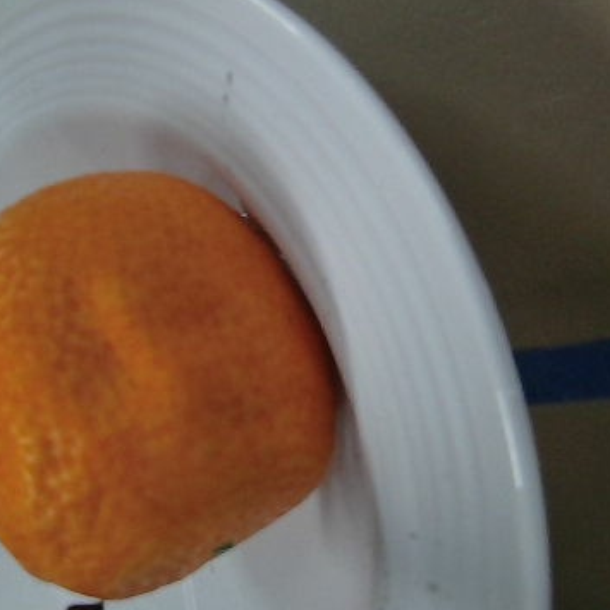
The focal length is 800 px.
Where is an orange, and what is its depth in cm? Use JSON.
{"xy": [129, 366], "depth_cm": 11.9}
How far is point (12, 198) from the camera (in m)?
0.203
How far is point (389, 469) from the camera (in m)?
0.122
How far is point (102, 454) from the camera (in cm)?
11.7
